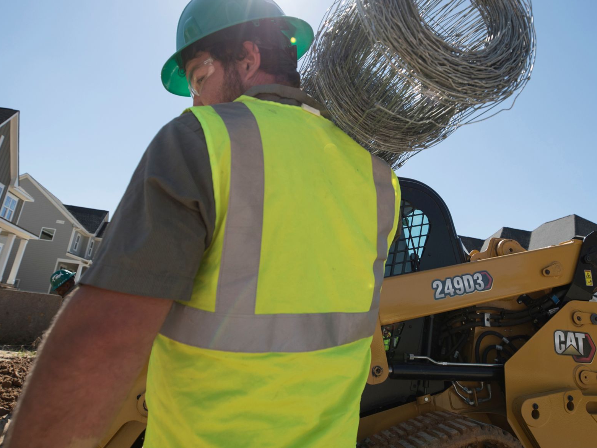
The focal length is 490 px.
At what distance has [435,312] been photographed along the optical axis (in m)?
2.96

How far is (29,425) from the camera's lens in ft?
2.85

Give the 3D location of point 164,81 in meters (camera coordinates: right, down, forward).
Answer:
(-0.60, -0.64, 2.22)

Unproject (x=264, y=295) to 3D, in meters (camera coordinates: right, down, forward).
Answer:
(-0.07, 0.16, 1.09)

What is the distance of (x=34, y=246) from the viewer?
36.1 meters

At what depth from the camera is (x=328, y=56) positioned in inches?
91.8

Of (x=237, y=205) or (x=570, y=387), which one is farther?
(x=570, y=387)

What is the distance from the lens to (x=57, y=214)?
36.6 metres

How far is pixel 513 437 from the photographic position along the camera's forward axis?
2.74 m

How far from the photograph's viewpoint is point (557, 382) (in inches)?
122

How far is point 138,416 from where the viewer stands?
8.67 feet

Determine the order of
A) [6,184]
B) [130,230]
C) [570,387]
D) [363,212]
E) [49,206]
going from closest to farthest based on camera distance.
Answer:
[130,230], [363,212], [570,387], [6,184], [49,206]

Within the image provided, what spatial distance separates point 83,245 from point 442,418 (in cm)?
4042

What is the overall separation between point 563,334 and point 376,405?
1.34 metres

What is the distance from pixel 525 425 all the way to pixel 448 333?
0.76 m

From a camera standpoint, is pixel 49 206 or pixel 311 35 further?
pixel 49 206

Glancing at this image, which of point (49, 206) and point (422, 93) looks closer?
point (422, 93)

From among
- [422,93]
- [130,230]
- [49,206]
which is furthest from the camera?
[49,206]

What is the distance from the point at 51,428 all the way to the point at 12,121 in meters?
29.4

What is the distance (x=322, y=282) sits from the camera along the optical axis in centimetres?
120

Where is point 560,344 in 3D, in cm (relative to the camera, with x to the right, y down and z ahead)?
(175, 81, 314)

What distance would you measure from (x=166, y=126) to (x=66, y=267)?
129ft

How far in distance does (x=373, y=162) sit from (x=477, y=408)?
2.43m
